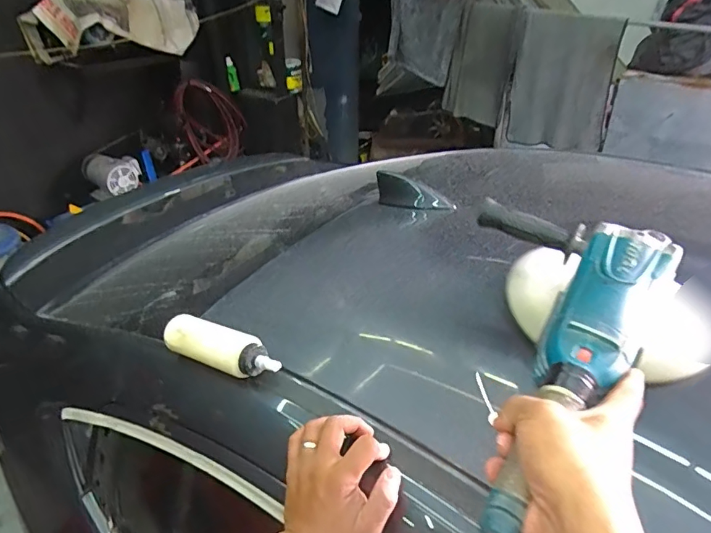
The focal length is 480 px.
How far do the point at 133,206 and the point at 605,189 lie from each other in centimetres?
147.9

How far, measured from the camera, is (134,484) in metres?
0.82

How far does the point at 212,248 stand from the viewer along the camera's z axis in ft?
3.53

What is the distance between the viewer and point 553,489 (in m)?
0.27

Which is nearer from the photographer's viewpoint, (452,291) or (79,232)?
(452,291)

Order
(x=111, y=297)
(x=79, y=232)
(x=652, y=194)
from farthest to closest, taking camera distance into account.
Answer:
(x=79, y=232) > (x=111, y=297) > (x=652, y=194)

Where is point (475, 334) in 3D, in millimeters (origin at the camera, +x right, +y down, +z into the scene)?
(157, 89, 622)

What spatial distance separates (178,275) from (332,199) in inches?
15.76

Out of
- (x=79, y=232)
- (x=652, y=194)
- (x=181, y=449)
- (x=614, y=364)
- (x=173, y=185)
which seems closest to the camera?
(x=614, y=364)

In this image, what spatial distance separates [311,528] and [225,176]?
5.832ft

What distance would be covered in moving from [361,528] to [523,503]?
0.19 meters

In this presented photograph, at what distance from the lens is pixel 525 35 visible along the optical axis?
7.734 ft

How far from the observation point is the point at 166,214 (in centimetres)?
216.5

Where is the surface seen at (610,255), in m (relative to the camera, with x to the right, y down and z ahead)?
(0.256, -0.011, 0.479)

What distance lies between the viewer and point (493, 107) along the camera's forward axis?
266.6 cm

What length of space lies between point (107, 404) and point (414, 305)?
53.5cm

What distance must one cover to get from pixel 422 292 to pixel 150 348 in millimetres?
435

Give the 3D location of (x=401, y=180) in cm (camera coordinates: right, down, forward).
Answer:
(9.6, -17.9, 99.2)

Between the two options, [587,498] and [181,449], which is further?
[181,449]

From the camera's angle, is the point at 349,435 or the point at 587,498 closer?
the point at 587,498

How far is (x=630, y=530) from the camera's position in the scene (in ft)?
0.84

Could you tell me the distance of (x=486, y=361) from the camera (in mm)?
605

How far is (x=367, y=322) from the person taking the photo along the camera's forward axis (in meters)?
0.69
